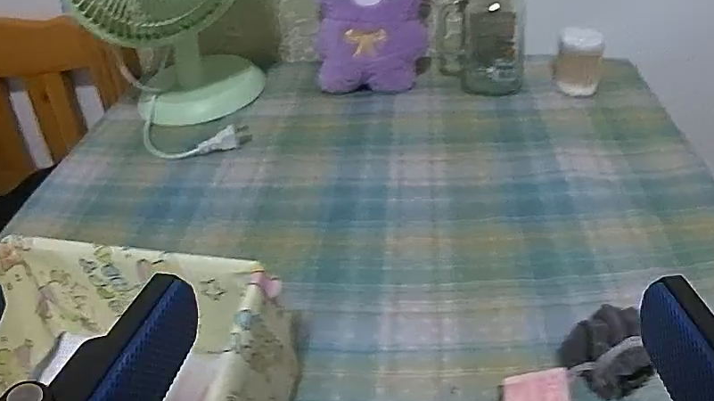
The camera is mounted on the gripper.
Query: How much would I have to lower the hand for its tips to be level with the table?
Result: 19.8cm
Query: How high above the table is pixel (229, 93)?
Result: 1.5cm
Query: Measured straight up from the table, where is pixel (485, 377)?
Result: 0.0cm
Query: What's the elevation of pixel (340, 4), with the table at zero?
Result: 10.6cm
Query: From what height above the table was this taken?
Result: 29.4cm
